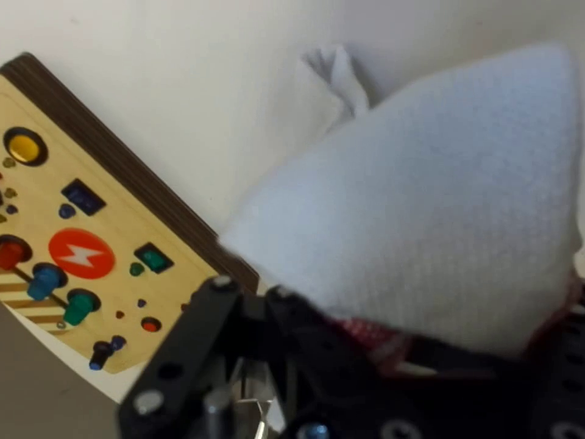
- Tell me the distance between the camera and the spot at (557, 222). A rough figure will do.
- approximately 11 cm
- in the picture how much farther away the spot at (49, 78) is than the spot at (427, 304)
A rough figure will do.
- approximately 12 cm
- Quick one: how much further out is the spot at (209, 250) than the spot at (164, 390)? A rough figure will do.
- approximately 19 cm
